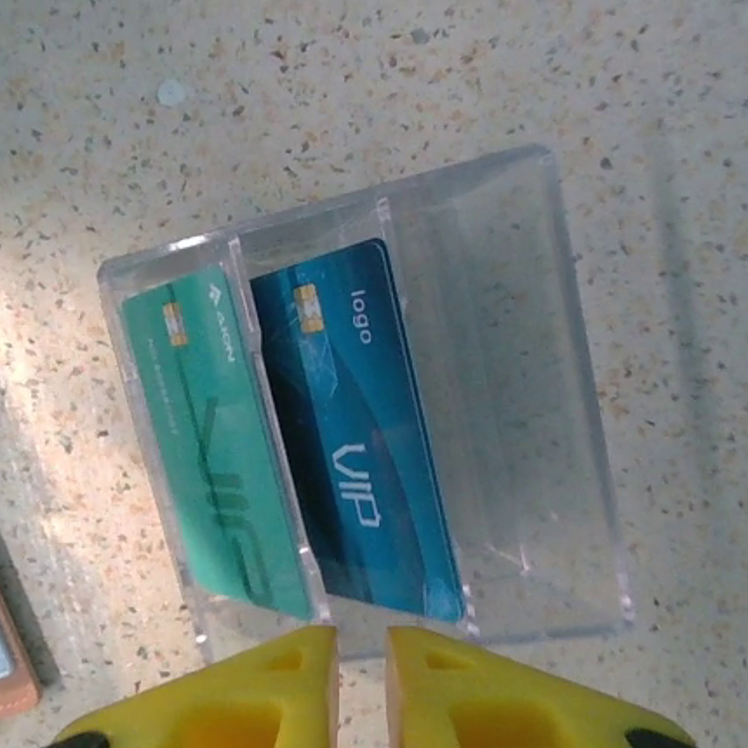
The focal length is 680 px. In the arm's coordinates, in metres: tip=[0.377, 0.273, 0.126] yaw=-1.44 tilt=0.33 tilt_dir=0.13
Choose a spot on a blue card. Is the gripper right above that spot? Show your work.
Blue card: pixel (353, 427)
Going straight down, the gripper lands at: (360, 513)
Offset right in the image ≈ -0.001 m
Offset up in the image ≈ 0.020 m
Image right, in the arm's axes = (cos(yaw), sin(yaw)) = (cos(-1.44), sin(-1.44)) = (0.130, -0.991)
Image up, in the arm's axes = (-sin(yaw), cos(yaw)) = (0.991, 0.130)
Move = offset right × image right + offset up × image up = -0.001 × (0.130, -0.991) + 0.020 × (0.991, 0.130) = (0.020, 0.004) m
Goal = tip + move = (0.377, 0.273) + (0.020, 0.004) = (0.397, 0.277) m
Distance to move = √(0.020² + 0.004²) = 0.02040 m
Lined up (within 0.02 m)? 0.02040 ≥ 0.02, so no
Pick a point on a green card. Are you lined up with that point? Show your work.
Green card: pixel (216, 446)
Going straight down, the gripper lands at: (360, 513)
Offset right in the image ≈ -0.037 m
Offset up in the image ≈ 0.014 m
Image right, in the arm's axes = (cos(yaw), sin(yaw)) = (cos(-1.44), sin(-1.44)) = (0.130, -0.991)
Image up, in the arm's axes = (-sin(yaw), cos(yaw)) = (0.991, 0.130)
Move = offset right × image right + offset up × image up = -0.037 × (0.130, -0.991) + 0.014 × (0.991, 0.130) = (0.009, 0.038) m
Goal = tip + move = (0.377, 0.273) + (0.009, 0.038) = (0.386, 0.311) m
Distance to move = √(0.009² + 0.038²) = 0.039 m
Lined up (within 0.02 m)? 0.039 ≥ 0.02, so no
